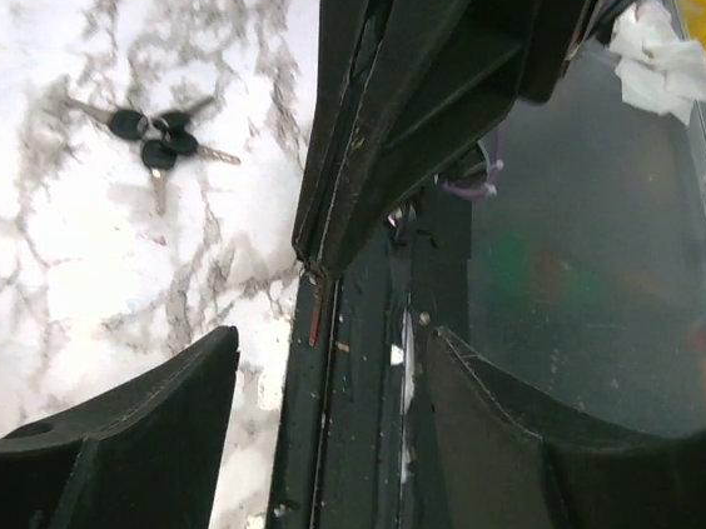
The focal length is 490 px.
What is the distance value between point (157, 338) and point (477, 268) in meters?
0.290

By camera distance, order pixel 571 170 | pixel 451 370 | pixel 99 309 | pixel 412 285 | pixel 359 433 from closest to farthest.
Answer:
pixel 451 370 < pixel 99 309 < pixel 359 433 < pixel 412 285 < pixel 571 170

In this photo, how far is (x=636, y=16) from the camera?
776mm

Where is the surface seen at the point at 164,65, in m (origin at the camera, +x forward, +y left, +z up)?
(0.420, 0.161, 0.170)

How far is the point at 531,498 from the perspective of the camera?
6.2cm

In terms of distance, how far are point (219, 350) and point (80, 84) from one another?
352 millimetres

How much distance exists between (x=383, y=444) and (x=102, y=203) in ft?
0.901

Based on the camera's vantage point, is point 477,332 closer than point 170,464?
No

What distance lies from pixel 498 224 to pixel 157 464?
1.507 feet

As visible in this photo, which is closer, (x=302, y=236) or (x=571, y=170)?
(x=302, y=236)

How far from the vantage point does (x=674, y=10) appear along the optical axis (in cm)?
85.7

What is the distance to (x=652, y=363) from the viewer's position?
0.515m

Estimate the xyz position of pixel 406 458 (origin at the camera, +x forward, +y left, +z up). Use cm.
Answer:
(37.0, -4.1, -14.8)

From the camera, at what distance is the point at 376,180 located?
0.125 meters

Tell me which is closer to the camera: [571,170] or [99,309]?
[99,309]

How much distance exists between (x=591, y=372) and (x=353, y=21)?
18.24 inches

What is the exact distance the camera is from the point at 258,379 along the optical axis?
1.152 feet

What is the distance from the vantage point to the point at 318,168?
0.123 m

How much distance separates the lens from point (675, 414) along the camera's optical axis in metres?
0.500

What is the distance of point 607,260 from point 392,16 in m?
0.523

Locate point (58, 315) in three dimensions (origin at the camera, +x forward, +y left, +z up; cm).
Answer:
(31.7, 19.3, -3.4)

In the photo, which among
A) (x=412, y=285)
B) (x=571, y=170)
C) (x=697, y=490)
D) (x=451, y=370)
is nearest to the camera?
(x=697, y=490)

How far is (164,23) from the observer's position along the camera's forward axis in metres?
0.436
